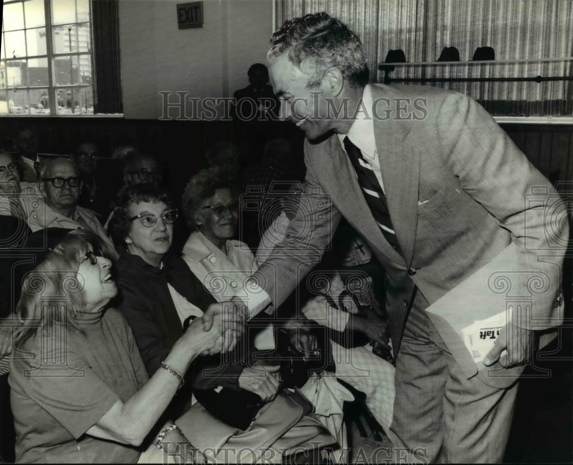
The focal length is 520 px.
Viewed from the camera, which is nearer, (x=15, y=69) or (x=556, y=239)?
(x=556, y=239)

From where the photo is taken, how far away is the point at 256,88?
3.14 meters

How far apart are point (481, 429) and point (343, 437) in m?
0.76

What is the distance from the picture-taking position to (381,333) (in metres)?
2.35

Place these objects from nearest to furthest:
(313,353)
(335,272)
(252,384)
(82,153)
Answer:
(252,384) < (313,353) < (335,272) < (82,153)

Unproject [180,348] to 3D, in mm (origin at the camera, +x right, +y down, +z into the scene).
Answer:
(-265, 288, 1306)

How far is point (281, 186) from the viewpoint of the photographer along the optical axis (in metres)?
3.10

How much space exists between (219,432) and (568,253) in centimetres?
220

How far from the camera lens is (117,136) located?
10.5ft

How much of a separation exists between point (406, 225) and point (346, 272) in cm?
132

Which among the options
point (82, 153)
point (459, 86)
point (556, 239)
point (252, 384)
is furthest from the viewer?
point (459, 86)

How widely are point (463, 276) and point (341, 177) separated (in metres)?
0.41

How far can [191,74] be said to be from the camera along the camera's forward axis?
2604 mm

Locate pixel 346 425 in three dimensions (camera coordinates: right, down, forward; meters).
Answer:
(0.26, 0.84, 2.28)

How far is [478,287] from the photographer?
1314 mm

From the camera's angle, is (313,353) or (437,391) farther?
(313,353)

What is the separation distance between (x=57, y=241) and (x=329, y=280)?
131 cm

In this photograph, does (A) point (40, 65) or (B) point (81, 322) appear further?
(A) point (40, 65)

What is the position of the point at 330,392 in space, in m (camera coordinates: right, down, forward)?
(0.17, 0.62, 2.03)

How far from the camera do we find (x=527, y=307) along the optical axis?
3.81 feet

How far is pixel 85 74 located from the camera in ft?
7.68

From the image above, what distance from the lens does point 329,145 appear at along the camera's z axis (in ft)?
4.84

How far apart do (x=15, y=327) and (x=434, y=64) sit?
13.1 feet
